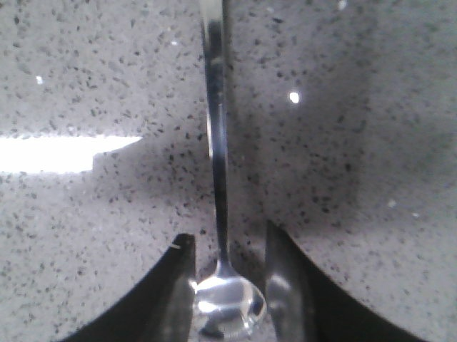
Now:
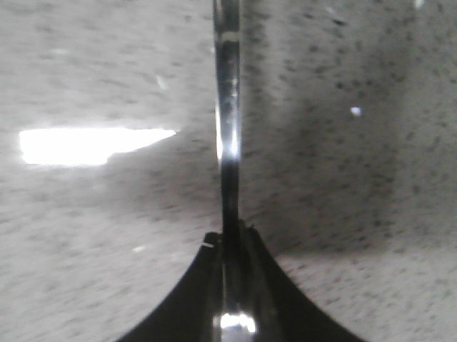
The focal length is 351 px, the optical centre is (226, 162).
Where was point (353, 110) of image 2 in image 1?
[291, 96]
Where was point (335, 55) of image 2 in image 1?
[275, 48]
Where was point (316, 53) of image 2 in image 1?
[260, 46]
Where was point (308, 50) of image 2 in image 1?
[253, 44]
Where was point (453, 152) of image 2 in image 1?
[376, 133]
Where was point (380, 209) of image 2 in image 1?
[318, 184]
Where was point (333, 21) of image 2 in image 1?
[273, 18]
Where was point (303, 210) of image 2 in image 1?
[253, 185]
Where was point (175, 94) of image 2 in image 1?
[136, 80]
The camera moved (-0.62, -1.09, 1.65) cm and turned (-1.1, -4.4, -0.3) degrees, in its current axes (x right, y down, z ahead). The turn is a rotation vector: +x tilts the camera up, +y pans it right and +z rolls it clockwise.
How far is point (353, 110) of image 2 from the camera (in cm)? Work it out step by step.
Match in image 1: (291, 96)
Lens distortion: small
With the camera's turn undone = (291, 96) rotated by (1.1, 4.4, 0.3) degrees = (320, 88)
Parallax in x = 320 - 353 = -33 px
Pixels from centre = 320 - 226 = 94 px
Depth = (focal length · move right - pixels from centre · move ahead) / parallax = (351 · (-0.62) - 94 · 1.65) / (-33) = (-217.62 - 155.1) / (-33) = -372.72 / (-33) = 11.3 cm
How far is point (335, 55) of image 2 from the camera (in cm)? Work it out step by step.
Match in image 1: (275, 48)
Lens distortion: small
With the camera's turn undone = (275, 48) rotated by (1.1, 4.4, 0.3) degrees = (304, 39)
Parallax in x = 304 - 335 = -31 px
Pixels from centre = 304 - 226 = 78 px
Depth = (focal length · move right - pixels from centre · move ahead) / parallax = (351 · (-0.62) - 78 · 1.65) / (-31) = (-217.62 - 128.7) / (-31) = -346.32 / (-31) = 11.2 cm
